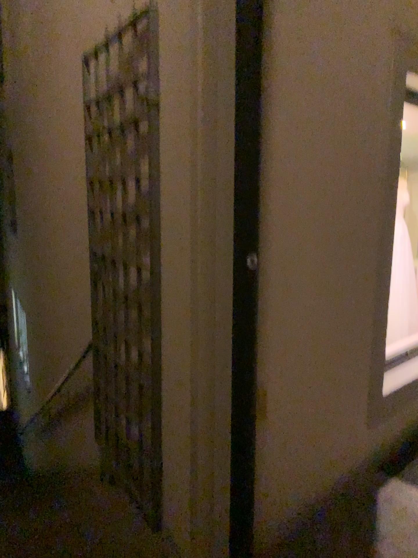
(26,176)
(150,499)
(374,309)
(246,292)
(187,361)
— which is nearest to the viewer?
(246,292)

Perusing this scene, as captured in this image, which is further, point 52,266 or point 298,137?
point 52,266

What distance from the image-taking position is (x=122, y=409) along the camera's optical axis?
2383 millimetres

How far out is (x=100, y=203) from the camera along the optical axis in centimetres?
253

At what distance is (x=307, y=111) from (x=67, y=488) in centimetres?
202

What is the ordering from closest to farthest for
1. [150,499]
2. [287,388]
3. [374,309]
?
[287,388]
[150,499]
[374,309]

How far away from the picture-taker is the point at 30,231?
4.49 m

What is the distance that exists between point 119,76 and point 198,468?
168 cm

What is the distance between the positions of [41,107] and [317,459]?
3.73 m

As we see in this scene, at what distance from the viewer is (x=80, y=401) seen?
369cm

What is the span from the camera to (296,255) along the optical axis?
6.17ft

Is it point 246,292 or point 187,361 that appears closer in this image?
point 246,292

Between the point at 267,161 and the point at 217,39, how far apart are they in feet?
1.48

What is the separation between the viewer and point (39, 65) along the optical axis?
414 cm

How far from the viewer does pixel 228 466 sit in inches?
64.7

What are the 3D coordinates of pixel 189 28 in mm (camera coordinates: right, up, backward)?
(-59, 773, -1462)

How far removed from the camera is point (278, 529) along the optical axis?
1.98 m

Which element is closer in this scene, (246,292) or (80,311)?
(246,292)

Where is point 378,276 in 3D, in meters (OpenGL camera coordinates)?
(0.90, -0.02, -2.44)

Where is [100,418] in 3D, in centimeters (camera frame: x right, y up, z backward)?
(-67, -90, -286)

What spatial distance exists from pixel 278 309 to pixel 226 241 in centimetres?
48

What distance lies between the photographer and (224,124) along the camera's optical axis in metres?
1.43

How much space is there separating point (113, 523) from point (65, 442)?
211 centimetres
